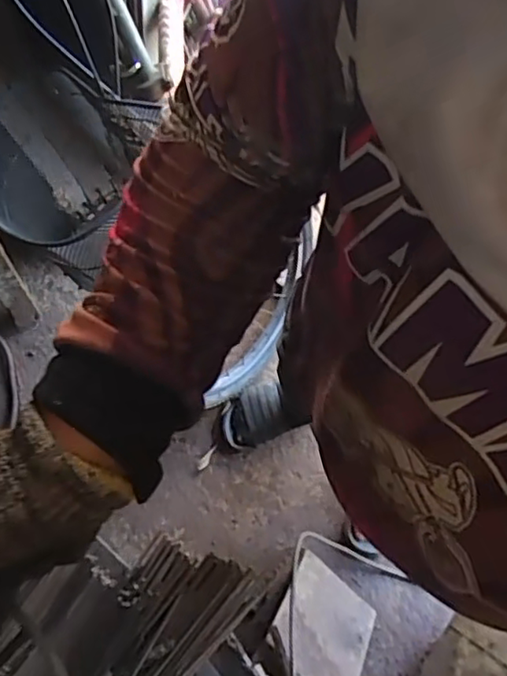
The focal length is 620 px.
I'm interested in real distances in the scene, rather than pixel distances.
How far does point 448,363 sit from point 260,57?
0.477 feet

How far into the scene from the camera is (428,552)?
1.123 feet

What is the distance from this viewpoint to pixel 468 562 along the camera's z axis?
0.317 m

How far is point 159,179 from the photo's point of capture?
0.315 m

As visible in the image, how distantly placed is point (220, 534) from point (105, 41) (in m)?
0.943

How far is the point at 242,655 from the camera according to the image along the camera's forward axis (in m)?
0.992

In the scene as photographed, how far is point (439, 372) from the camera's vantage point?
0.890ft

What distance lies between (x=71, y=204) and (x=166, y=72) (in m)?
0.479

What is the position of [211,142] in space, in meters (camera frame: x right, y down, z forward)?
(-0.023, -0.103, 0.310)

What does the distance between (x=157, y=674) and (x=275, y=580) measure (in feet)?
1.448

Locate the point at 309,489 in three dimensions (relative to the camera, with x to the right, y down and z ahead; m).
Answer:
(0.097, 0.288, 1.297)

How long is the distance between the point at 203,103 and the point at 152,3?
2.482ft

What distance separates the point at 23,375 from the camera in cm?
125.5

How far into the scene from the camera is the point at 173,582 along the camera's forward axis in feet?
2.707

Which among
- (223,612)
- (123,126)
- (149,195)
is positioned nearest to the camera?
(149,195)

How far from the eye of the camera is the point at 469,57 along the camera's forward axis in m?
0.134

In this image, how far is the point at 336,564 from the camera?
124.2cm

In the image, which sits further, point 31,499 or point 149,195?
point 149,195

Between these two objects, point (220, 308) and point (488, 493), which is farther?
point (220, 308)

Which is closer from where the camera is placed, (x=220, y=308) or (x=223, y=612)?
(x=220, y=308)

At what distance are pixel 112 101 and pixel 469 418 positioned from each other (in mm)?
611

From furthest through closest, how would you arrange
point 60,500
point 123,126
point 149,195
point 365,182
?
point 123,126
point 149,195
point 60,500
point 365,182

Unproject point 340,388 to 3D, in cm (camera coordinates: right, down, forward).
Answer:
(4.5, 2.5, 35.6)
